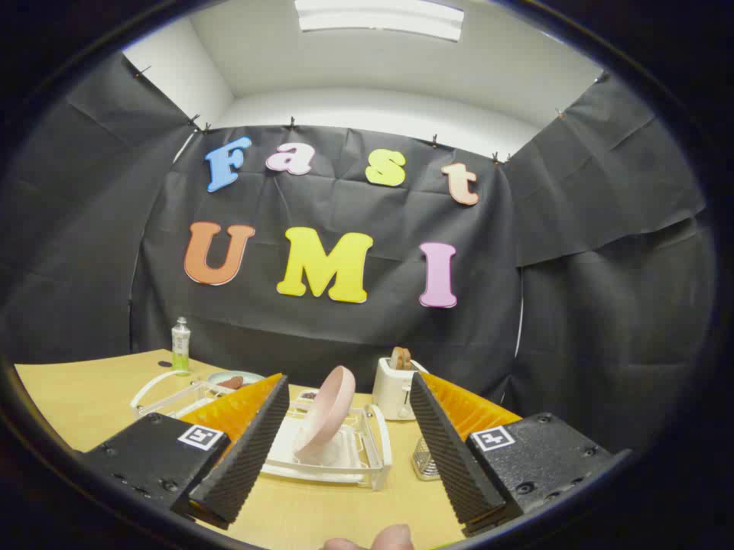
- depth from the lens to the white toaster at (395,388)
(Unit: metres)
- approx. 0.543 m
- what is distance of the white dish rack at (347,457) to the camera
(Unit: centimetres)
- approx. 31.6 cm
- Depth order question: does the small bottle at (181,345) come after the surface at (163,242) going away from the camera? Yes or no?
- no
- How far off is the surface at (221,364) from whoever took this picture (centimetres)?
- approx. 78.1 cm
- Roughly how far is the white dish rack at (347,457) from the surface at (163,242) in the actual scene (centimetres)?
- approx. 114.6 cm
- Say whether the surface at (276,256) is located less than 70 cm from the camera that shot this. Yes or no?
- no
